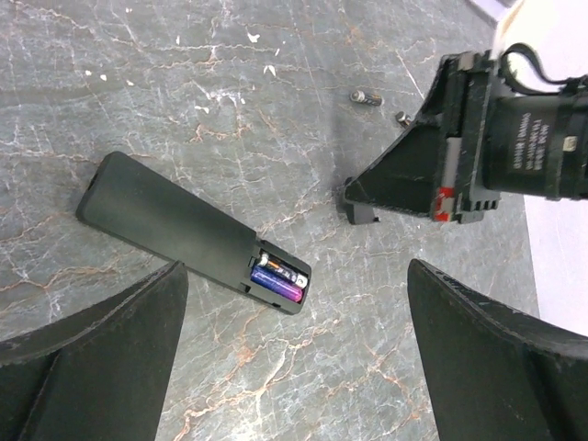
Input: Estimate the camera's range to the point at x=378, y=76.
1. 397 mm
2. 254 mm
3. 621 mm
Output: 1
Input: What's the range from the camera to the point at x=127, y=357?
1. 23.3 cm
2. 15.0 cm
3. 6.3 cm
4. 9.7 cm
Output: 4
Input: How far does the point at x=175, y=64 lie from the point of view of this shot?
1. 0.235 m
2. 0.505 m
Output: 1
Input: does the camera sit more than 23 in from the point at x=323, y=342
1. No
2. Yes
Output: 1
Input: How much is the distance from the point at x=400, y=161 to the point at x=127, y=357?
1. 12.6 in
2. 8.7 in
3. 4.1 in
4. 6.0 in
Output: 2
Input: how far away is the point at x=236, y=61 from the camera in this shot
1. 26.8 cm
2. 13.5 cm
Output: 1
